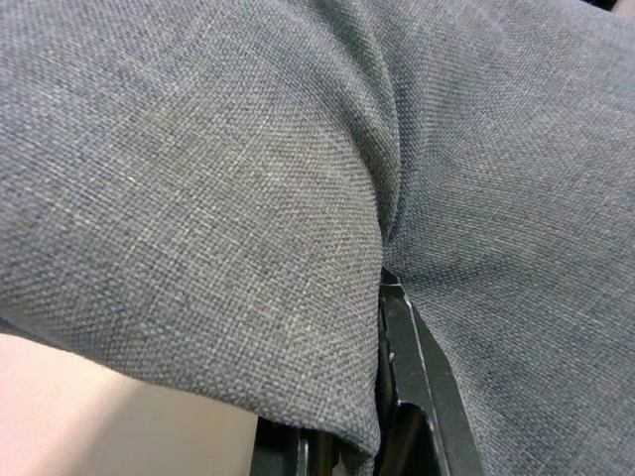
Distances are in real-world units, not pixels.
From pixel (297, 187) to pixel (379, 340) it is 3 cm.
Checking pixel (484, 73) against pixel (289, 151), the farther from the camera turns out to be pixel (484, 73).
Looking through the camera, pixel (297, 187) is about 7 cm away.
Between pixel (366, 43) and pixel (368, 436), the more distant from the lens is pixel (366, 43).
Pixel (379, 340) is at a depth of 7 cm.
Pixel (108, 70) sits 7 cm from the camera.
